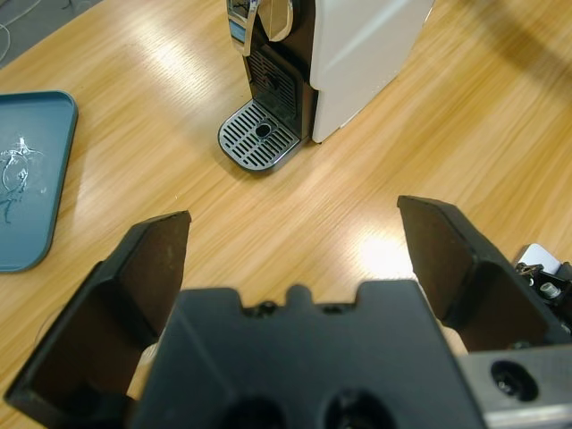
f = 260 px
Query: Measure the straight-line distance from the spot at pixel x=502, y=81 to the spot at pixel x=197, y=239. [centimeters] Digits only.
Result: 48.4
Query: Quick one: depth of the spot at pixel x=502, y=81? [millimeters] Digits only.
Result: 382
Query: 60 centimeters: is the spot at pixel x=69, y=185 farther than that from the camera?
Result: No.
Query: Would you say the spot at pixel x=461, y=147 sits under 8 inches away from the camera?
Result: No.
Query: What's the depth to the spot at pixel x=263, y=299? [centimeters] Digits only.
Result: 29.7
